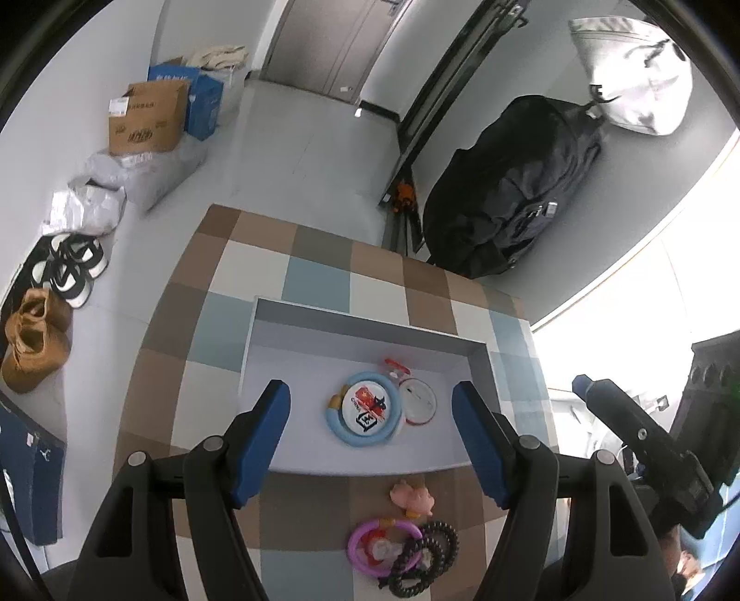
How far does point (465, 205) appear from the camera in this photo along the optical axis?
50.1cm

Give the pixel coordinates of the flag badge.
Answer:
[369,408]

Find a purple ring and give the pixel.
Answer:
(355, 541)

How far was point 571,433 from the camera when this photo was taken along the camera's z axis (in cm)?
96.4

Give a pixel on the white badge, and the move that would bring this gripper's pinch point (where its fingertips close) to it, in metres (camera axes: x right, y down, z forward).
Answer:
(418, 407), offset (0.042, 0.043, 0.102)

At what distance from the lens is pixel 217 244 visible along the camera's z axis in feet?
0.769

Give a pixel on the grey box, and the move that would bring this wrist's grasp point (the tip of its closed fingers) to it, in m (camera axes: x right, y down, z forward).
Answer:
(365, 324), offset (-0.002, -0.029, 0.058)

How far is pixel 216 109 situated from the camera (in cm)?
87.1

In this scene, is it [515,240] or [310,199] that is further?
[310,199]

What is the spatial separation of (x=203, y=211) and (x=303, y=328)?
83.1 centimetres

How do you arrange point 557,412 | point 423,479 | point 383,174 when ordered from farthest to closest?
point 383,174 > point 557,412 > point 423,479

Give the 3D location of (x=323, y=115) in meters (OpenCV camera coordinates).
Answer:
(-0.299, -1.319, 1.532)

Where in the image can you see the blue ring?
[337, 427]

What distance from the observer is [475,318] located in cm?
33.3

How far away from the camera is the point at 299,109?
1.455m

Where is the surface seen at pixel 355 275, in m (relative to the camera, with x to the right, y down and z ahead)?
(-0.014, -0.040, 0.289)

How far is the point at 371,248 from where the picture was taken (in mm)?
321

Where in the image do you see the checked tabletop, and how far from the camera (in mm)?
(319, 282), 265 mm

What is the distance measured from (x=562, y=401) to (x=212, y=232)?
53.72 inches

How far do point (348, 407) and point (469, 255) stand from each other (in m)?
0.443

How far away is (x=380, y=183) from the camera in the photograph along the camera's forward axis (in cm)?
127.0

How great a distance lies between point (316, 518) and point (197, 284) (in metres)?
0.201

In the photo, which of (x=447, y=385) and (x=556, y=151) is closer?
(x=447, y=385)
